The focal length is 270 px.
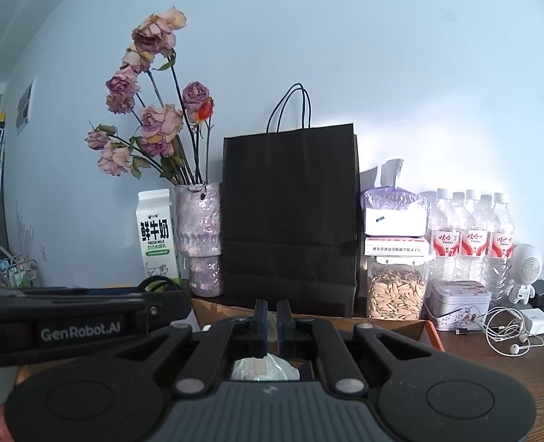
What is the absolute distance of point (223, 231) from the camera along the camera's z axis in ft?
1.716

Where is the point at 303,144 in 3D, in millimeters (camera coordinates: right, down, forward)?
(53, -131, 450)

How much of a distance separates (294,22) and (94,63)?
0.848m

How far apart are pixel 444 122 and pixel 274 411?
0.566 m

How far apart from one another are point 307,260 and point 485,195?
0.378m

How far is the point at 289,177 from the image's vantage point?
18.31 inches

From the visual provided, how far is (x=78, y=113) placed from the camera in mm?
856

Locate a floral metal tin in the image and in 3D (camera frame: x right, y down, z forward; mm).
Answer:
[460, 303], at (301, 125, 342)

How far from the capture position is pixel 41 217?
1.107 meters

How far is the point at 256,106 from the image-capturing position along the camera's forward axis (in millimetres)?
571

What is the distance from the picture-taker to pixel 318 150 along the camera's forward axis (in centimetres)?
43.4

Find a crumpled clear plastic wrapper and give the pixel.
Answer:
(265,367)

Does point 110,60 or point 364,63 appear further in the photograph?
point 110,60

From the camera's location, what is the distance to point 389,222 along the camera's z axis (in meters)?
0.377

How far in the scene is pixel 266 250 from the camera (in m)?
0.491

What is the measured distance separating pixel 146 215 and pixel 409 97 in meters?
0.579

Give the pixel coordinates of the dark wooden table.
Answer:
(508, 369)

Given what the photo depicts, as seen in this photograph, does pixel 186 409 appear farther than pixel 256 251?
No

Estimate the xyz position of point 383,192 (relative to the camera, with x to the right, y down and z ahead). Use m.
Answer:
(0.163, -0.044, 0.377)

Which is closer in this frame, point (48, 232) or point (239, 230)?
point (239, 230)
